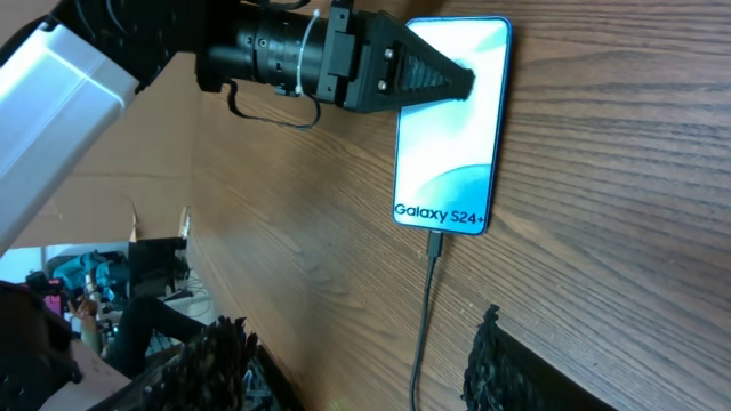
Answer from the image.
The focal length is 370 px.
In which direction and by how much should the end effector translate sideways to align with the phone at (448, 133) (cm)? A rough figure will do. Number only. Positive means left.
-7

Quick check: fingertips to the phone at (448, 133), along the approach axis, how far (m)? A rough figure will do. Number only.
0.22

